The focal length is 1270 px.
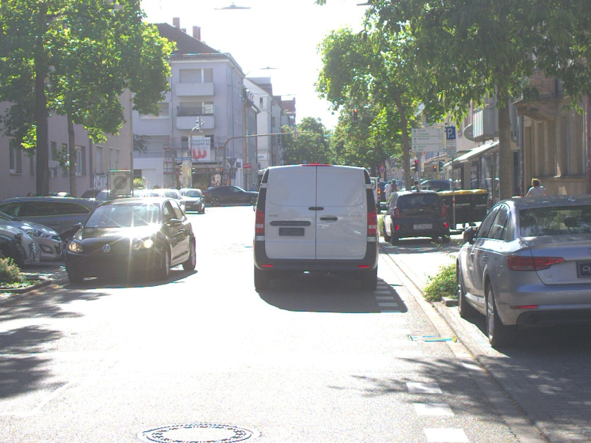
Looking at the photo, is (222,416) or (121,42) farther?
(121,42)

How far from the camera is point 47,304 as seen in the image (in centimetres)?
1776

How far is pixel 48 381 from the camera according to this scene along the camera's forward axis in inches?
411

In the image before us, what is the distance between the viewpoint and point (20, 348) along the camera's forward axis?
12701 millimetres

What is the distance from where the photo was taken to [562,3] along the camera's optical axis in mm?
15291

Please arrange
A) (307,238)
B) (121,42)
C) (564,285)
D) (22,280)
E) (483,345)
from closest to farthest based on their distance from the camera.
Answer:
(564,285) → (483,345) → (307,238) → (22,280) → (121,42)

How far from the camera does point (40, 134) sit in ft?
133

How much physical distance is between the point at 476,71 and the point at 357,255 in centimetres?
346

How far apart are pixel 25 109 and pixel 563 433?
3559 centimetres

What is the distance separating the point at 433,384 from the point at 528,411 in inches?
51.4

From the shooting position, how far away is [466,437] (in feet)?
26.7

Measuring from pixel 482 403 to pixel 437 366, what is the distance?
194 cm

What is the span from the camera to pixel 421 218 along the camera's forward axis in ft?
114

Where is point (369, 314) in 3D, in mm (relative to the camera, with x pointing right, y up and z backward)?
(913, -1139, -15772)

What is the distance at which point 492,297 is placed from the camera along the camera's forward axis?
513 inches

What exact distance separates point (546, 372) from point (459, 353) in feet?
4.95

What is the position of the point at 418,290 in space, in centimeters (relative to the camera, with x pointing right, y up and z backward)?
(186, -103, -1918)

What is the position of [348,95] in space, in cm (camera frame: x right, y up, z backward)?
(181, 427, -4317)

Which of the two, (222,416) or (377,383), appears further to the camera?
(377,383)

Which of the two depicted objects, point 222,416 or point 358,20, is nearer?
point 222,416

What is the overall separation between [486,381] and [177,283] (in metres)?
10.8

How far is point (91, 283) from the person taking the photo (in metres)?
21.4

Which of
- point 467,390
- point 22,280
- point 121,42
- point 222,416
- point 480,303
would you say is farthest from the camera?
point 121,42
